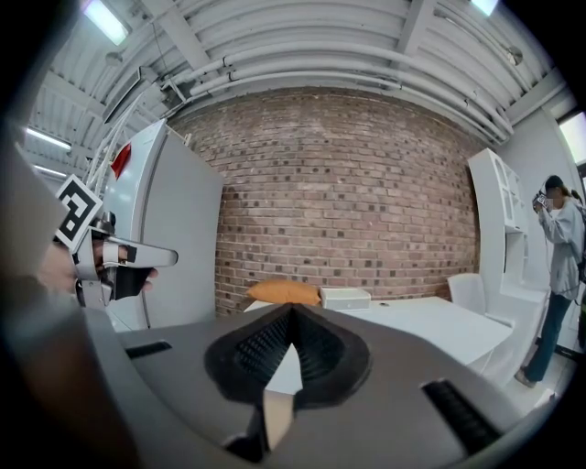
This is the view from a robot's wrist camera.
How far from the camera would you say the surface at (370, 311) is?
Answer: 629 millimeters.
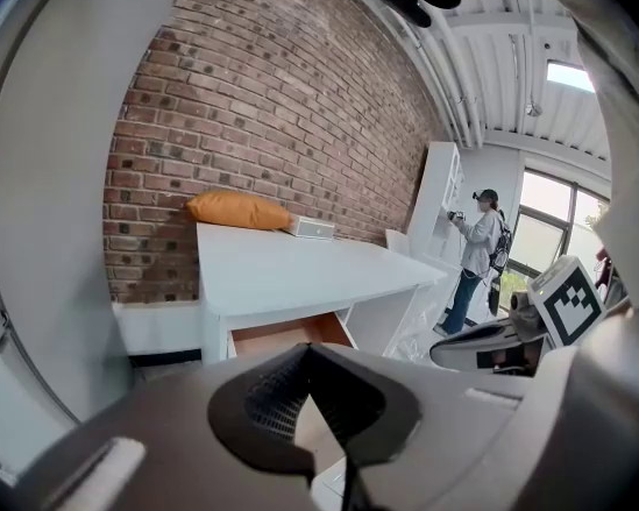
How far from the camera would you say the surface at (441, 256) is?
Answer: 2234 millimeters.
